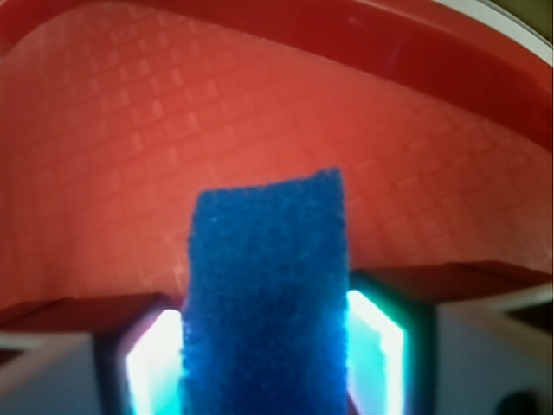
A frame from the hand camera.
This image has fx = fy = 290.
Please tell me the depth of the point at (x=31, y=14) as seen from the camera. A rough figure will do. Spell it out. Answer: nine centimetres
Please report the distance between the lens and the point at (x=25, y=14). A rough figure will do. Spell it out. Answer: nine centimetres
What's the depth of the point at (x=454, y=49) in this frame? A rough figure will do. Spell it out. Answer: seven centimetres
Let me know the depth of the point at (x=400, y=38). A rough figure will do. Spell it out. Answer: seven centimetres
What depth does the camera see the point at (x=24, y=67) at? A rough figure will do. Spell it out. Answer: nine centimetres
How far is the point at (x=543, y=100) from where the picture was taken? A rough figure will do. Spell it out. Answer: seven centimetres
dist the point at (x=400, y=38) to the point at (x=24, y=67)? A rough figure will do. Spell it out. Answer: twelve centimetres
